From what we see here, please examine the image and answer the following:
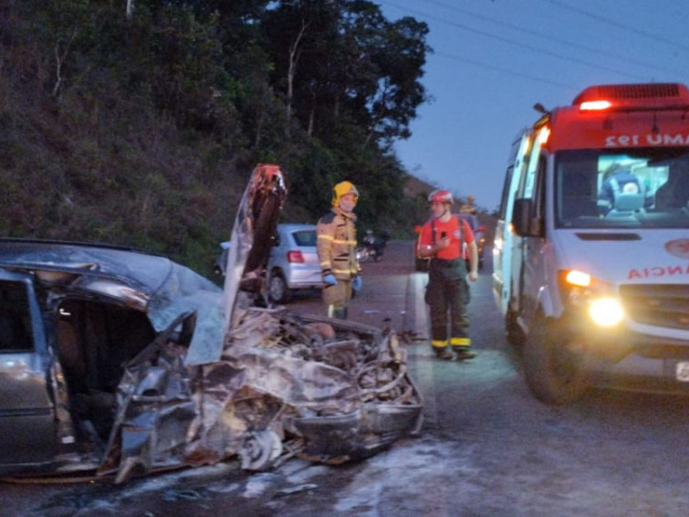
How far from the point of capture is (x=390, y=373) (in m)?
7.05

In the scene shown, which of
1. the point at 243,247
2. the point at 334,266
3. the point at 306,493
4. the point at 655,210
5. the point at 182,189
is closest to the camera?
the point at 306,493

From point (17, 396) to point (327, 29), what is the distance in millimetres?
33134

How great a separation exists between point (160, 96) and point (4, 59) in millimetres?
6827

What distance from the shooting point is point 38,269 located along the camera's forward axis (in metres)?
5.77

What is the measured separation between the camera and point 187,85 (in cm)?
2648

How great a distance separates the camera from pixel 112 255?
6.89 metres

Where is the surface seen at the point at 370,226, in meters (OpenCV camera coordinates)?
(1.10, -1.37, 40.38)

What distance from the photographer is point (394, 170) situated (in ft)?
141

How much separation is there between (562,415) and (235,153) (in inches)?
884

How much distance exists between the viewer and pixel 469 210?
1815 cm

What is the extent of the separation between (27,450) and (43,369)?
51 centimetres

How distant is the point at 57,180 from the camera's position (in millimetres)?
17566

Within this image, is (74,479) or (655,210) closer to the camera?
(74,479)

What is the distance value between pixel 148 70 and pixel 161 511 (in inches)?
872

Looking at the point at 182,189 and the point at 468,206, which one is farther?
the point at 182,189

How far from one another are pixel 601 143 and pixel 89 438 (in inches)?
199

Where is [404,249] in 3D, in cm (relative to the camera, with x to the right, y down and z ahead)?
(237, -36, 3693)

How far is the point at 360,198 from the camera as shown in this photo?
40.1 metres

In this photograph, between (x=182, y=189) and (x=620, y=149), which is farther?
(x=182, y=189)

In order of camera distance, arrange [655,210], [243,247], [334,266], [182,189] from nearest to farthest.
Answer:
[243,247] < [655,210] < [334,266] < [182,189]

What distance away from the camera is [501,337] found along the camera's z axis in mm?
11798

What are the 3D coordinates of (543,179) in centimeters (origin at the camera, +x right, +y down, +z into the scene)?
(179, -72, 852)
